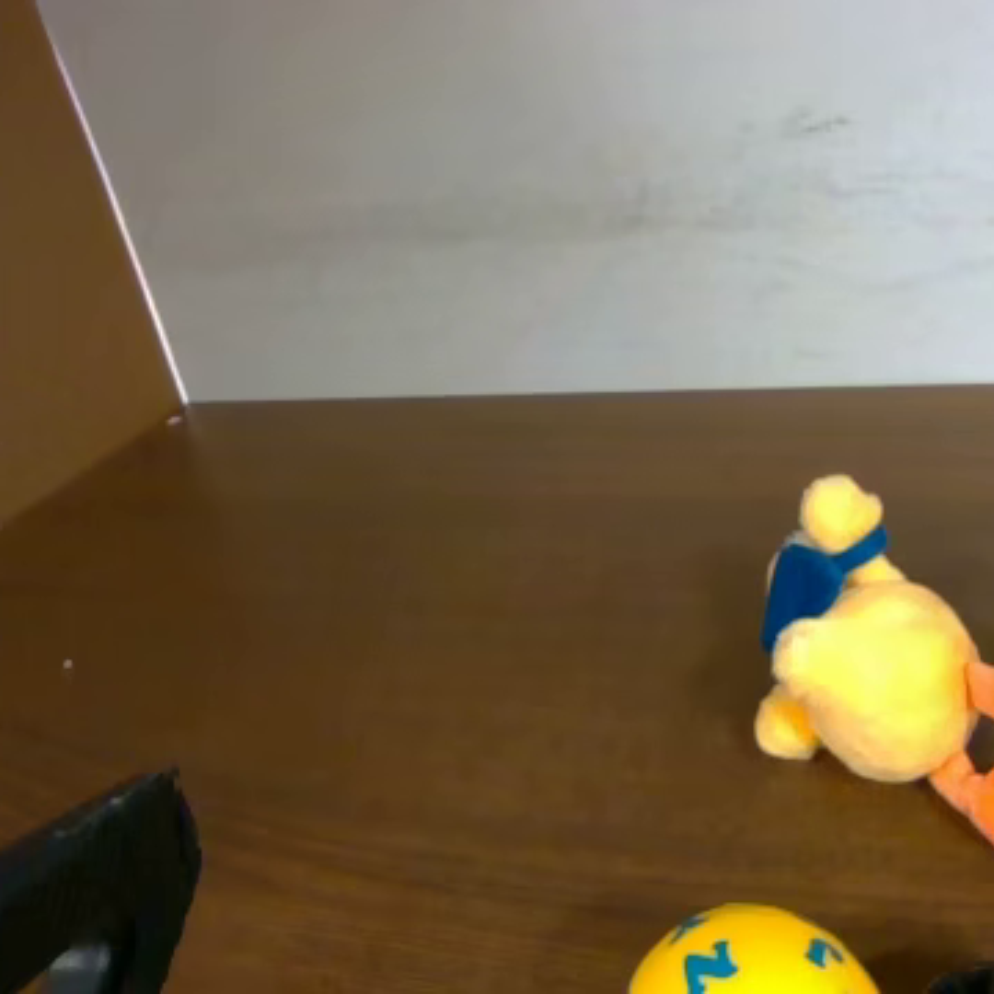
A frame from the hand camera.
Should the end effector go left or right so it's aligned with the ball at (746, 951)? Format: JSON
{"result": "right"}

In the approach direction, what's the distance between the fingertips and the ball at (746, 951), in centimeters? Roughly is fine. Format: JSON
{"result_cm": 6}

